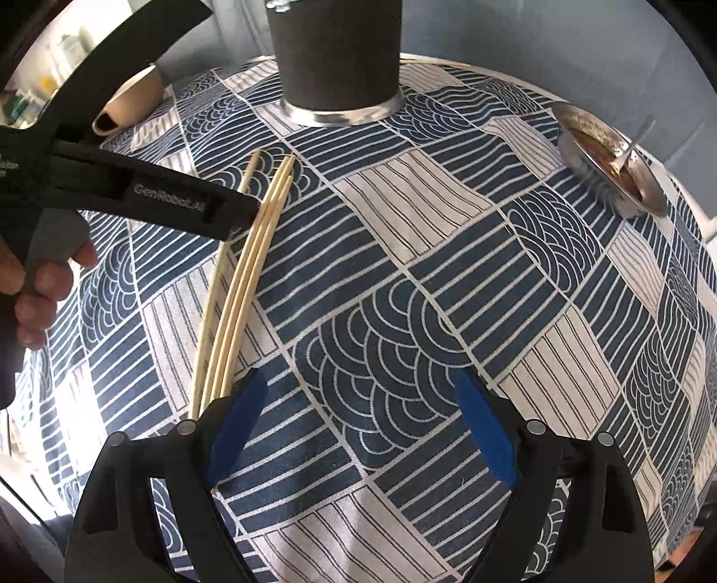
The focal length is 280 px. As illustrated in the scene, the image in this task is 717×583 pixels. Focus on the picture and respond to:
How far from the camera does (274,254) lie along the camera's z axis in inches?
5.81

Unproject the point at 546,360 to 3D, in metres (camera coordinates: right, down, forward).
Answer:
(0.101, 0.033, 0.120)

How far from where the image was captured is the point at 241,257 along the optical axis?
144 mm

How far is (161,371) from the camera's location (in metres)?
0.124

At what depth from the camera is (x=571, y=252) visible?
144 mm

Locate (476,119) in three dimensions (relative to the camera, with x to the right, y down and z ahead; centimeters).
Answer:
(10.8, -16.2, 19.6)

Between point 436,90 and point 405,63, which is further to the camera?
point 405,63

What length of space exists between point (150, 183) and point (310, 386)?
0.123 metres

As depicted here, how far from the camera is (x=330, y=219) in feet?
0.508

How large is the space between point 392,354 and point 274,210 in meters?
0.108

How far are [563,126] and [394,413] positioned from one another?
241mm

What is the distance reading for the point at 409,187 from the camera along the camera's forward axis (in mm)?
163

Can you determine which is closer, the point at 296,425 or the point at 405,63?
the point at 296,425

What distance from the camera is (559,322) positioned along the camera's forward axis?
0.417ft

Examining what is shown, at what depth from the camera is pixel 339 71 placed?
0.151 metres

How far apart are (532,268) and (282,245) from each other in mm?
147

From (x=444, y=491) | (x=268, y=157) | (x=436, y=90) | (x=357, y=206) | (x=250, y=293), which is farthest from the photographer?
(x=436, y=90)
